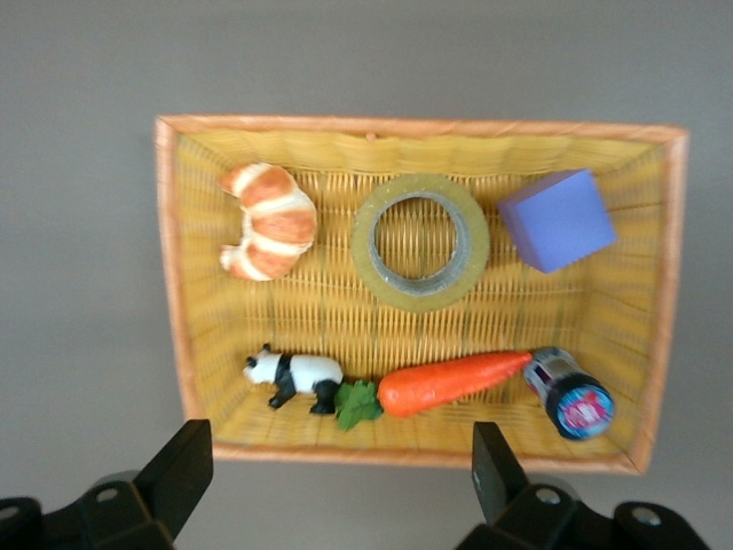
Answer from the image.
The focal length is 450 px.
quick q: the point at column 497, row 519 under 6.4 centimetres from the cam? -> no
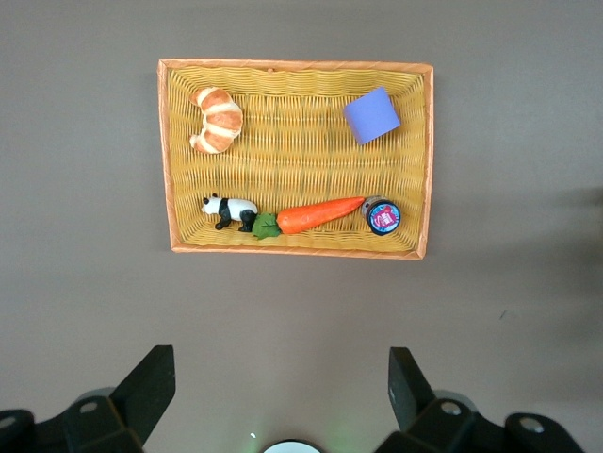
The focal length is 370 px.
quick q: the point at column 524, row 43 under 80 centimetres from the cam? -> yes
